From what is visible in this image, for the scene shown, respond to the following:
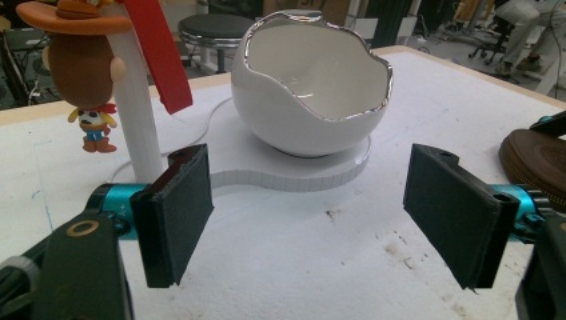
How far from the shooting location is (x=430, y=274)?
194mm

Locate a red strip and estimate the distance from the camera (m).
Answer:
(160, 54), 0.145 m

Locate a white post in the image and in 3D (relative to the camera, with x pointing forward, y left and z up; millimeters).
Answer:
(136, 114), at (176, 89, 28)

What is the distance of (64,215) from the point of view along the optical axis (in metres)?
0.20

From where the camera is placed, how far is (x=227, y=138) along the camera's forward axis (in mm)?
270

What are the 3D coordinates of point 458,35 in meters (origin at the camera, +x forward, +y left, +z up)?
(3.495, -2.132, 1.520)

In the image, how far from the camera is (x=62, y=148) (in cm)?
25.1

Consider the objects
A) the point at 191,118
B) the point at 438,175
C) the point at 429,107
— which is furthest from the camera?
the point at 429,107

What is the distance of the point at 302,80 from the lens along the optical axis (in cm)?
30.0

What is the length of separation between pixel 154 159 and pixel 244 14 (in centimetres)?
273.0

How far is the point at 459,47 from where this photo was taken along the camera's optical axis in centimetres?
339.2

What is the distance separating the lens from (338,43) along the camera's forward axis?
0.904 feet

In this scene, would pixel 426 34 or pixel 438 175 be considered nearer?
pixel 438 175

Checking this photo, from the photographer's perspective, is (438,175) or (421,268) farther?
(421,268)

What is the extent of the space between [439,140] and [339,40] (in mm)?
171

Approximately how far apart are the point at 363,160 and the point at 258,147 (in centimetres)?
9.8

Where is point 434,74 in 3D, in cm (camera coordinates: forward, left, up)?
(53.0, -27.8, 15.9)

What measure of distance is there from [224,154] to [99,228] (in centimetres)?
18.9

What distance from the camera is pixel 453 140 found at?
13.47 inches
